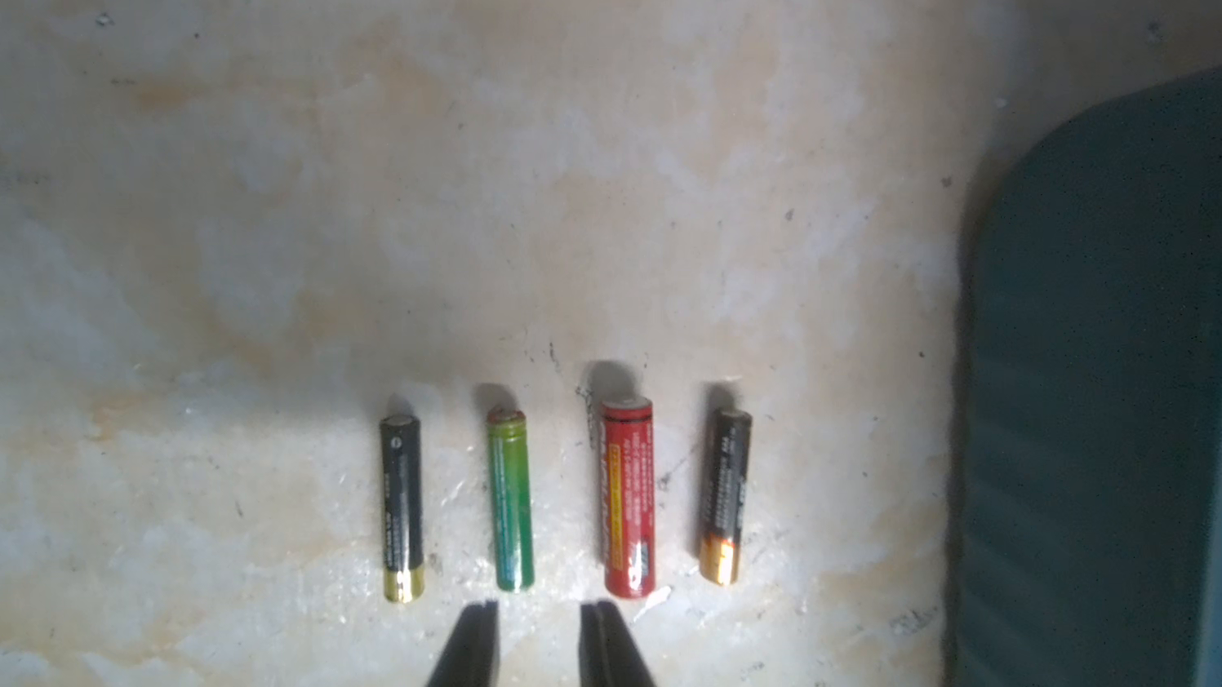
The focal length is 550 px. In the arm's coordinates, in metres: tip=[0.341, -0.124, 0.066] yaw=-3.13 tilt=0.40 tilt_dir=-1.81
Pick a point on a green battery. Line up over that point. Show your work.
Green battery: pixel (504, 423)
Spot straight below the gripper: (535, 513)
Error right in the image ≈ -0.008 m
Error up in the image ≈ 0.023 m
Image right, in the arm's axes = (cos(yaw), sin(yaw)) = (cos(-3.13), sin(-3.13)) = (-1.000, -0.012)
Image up, in the arm's axes = (-sin(yaw), cos(yaw)) = (0.012, -1.000)
Move = error right × image right + error up × image up = -0.008 × (-1.000, -0.012) + 0.023 × (0.012, -1.000) = (0.008, -0.023) m
Goal = tip + move = (0.341, -0.124) + (0.008, -0.023) = (0.349, -0.147) m
Length of the move = √(0.008² + (-0.023)²) = 0.024 m
Lined up to begin with (within 0.02 m)? 0.024 ≥ 0.02, so no
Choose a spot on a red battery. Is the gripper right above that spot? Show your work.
Red battery: pixel (630, 413)
Spot straight below the gripper: (535, 513)
Error right in the image ≈ 0.022 m
Error up in the image ≈ 0.026 m
Image right, in the arm's axes = (cos(yaw), sin(yaw)) = (cos(-3.13), sin(-3.13)) = (-1.000, -0.012)
Image up, in the arm's axes = (-sin(yaw), cos(yaw)) = (0.012, -1.000)
Move = error right × image right + error up × image up = 0.022 × (-1.000, -0.012) + 0.026 × (0.012, -1.000) = (-0.022, -0.026) m
Goal = tip + move = (0.341, -0.124) + (-0.022, -0.026) = (0.319, -0.150) m
Length of the move = √((-0.022)² + (-0.026)²) = 0.034 m
Lined up (within 0.02 m)? 0.034 ≥ 0.02, so no
